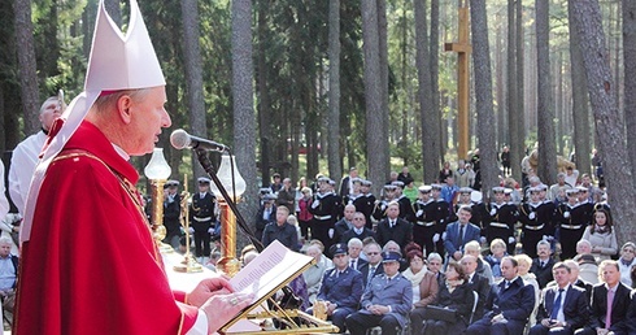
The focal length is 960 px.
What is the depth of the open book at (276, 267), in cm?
341.8
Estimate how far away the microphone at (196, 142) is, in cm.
411.5
